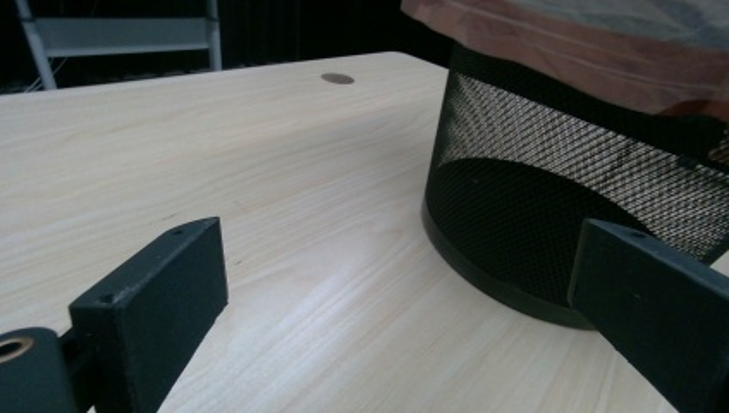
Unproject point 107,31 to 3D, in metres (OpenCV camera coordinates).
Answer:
(-1.179, -0.802, 1.696)

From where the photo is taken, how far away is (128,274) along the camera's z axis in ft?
0.21

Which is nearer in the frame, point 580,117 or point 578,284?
point 578,284

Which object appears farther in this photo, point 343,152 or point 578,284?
point 343,152

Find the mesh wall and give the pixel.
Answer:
(569, 172)

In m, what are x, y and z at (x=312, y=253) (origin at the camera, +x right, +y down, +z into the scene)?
(-0.035, 0.032, 0.251)

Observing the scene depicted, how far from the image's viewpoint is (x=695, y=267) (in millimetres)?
69

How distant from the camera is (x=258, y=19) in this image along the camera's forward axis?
95.53 inches

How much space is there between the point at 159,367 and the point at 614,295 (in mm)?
94

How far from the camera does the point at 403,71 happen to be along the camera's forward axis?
0.63 metres

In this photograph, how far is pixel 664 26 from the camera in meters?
0.13

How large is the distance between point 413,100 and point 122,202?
382 mm

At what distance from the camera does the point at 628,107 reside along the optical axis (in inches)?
5.80

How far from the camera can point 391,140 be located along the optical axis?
0.41 m

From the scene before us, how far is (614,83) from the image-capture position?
14.6cm

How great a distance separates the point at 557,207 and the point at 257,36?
267.6cm

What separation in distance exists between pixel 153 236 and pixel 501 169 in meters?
0.22

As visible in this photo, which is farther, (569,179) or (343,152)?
(343,152)
